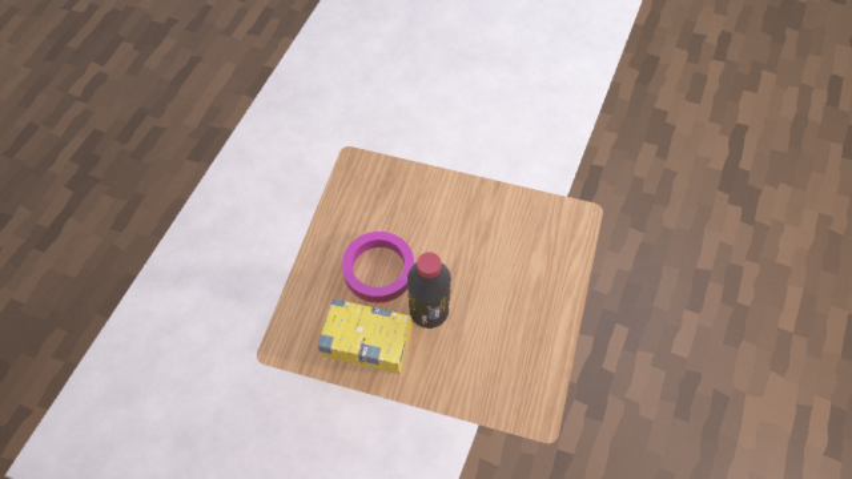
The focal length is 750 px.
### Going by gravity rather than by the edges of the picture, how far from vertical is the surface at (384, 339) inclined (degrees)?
90

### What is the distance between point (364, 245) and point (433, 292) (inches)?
7

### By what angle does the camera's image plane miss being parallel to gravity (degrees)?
61

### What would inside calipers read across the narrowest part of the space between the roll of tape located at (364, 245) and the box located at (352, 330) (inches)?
1

